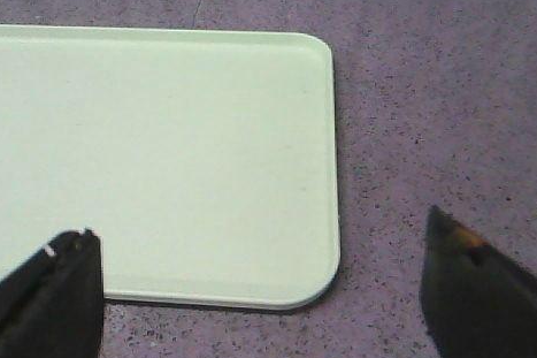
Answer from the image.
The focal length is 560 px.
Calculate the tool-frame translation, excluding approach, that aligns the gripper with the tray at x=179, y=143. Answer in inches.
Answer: Move 2.1 inches left and 3.6 inches down.
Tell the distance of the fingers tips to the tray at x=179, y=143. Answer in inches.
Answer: My estimate: 11.6 inches.
